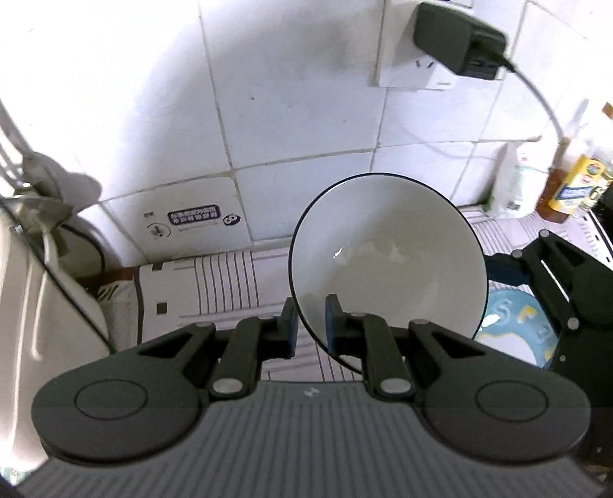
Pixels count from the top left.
(1) Can you tell how far the spot at pixel 372,259 is from the camera? Write numbers in words.
Solution: Eighteen centimetres
(2) What's the distance to the spot at pixel 89,333 from the camera position? Write numbers in words.
Solution: Twenty-two centimetres
(3) From the camera's point of view, is the spot at pixel 101,53 more than 7 centimetres away? Return a boolean.
Solution: True
(4) Estimate depth: the spot at pixel 427,207. Write numbers in words.
Solution: Seventeen centimetres
